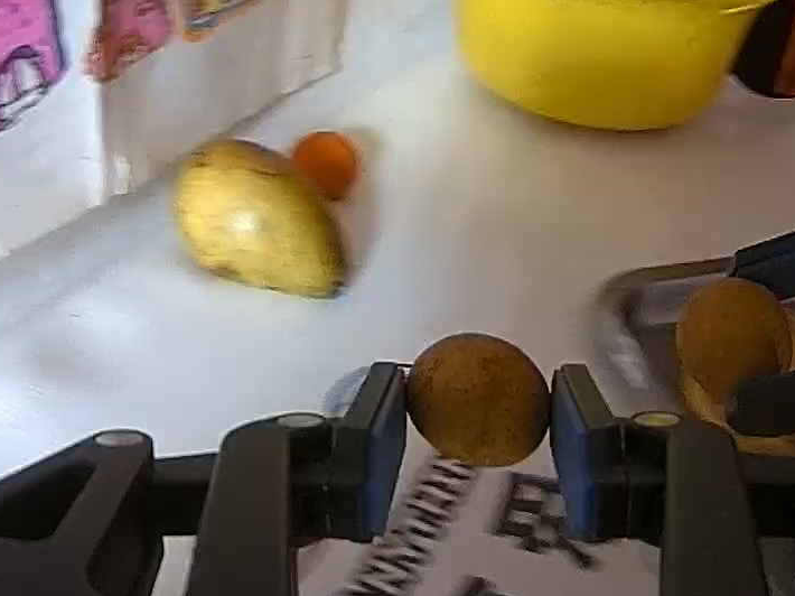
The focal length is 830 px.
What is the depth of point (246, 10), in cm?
34.8
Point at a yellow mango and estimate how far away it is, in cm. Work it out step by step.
Pixel: (260, 216)
Opposite edges: (174, 199), (339, 233)
Size in the image = √((339 − 174)² + (233 − 199)²) = 168 px
Real size ≈ 6.3 cm
Distance from the camera = focal length × real size / size in the image = 830 × 6.3 / 168 = 31.1 cm
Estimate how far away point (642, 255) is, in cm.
37.1
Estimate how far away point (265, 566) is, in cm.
7.0
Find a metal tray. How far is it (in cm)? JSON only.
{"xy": [632, 305], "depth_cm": 32.1}
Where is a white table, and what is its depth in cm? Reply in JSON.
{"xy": [470, 193], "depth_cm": 40.0}
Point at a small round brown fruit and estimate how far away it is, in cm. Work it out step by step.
Pixel: (477, 400)
Opposite edges: (477, 333), (477, 466)
Size in the image = 466 − 333 = 133 px
Real size ≈ 2.6 cm
Distance from the camera = focal length × real size / size in the image = 830 × 2.6 / 133 = 16.2 cm
